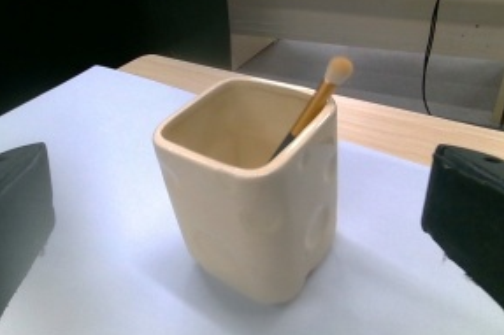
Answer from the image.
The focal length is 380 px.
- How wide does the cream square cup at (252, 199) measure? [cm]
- About 9.8 cm, judging by the image.
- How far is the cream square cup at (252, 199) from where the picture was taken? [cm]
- The camera is 17.5 cm from the cream square cup at (252, 199).
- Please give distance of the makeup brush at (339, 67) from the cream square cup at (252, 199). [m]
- They're about 0.081 m apart.
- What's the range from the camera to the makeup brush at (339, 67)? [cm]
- It's roughly 19.3 cm from the lens.
